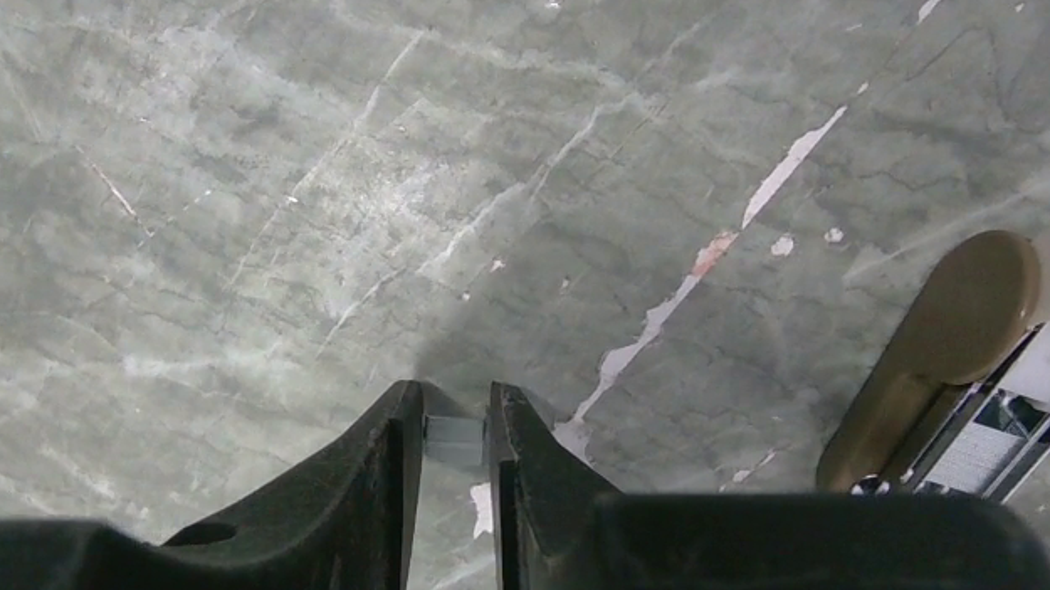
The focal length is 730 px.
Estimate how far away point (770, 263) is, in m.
0.133
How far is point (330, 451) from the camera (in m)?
0.106
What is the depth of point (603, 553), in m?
0.040
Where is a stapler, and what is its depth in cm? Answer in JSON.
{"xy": [1037, 342], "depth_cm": 11.0}
